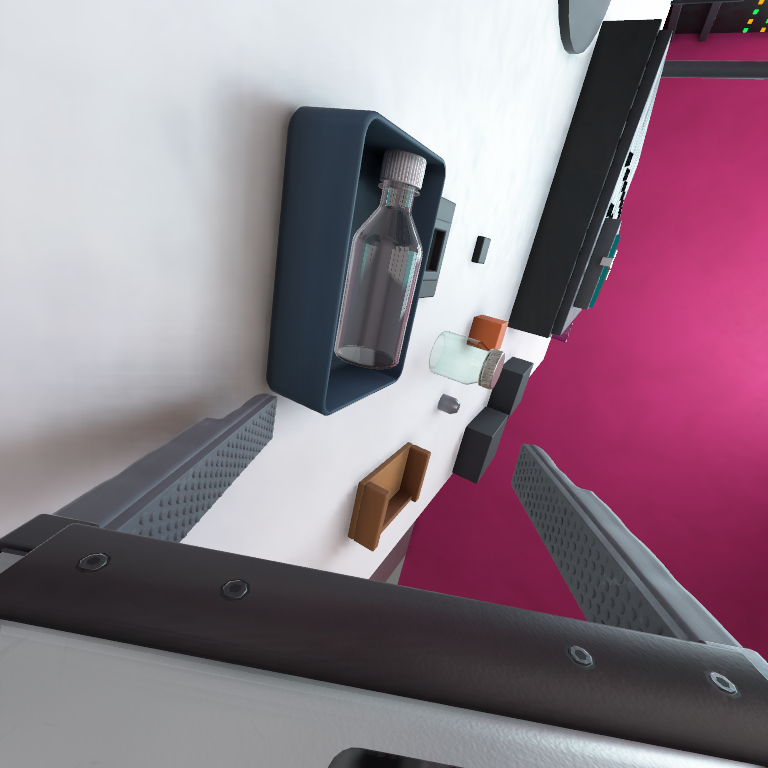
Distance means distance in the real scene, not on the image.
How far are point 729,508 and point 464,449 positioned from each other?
3190 millimetres

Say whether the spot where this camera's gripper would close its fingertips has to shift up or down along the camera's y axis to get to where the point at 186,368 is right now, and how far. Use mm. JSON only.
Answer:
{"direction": "up", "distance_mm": 37}

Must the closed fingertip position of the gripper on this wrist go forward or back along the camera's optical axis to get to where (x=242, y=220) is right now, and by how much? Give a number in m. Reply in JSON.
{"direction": "back", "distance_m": 0.024}

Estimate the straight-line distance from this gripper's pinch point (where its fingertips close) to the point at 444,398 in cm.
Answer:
38.7

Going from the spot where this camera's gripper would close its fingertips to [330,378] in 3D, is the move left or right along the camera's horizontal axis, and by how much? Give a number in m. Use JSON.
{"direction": "left", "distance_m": 0.043}

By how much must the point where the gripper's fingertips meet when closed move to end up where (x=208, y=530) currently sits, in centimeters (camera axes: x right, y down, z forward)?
(-11.2, 5.8, 2.9)

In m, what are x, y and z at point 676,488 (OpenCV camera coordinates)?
(2.246, 0.802, 2.997)

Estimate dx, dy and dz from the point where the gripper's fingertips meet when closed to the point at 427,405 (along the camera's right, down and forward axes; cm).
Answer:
(5.4, 0.0, 33.5)

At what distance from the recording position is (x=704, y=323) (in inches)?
105.80

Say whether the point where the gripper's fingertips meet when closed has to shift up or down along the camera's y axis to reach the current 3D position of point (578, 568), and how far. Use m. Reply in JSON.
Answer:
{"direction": "down", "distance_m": 0.032}

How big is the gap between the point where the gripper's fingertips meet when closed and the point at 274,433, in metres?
0.095

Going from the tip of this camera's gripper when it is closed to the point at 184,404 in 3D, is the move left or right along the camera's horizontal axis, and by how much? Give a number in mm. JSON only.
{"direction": "left", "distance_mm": 103}

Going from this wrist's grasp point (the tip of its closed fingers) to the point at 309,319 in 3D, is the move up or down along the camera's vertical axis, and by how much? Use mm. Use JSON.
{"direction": "up", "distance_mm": 63}

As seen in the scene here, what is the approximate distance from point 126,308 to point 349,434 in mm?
231

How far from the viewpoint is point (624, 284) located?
2.858 m

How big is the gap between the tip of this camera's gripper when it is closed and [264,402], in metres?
0.069

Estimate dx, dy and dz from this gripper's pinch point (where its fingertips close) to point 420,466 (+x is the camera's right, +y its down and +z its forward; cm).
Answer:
(4.1, 7.7, 30.0)

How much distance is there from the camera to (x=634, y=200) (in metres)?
2.718

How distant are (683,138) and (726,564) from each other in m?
3.054

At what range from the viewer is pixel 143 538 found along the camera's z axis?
7.3cm
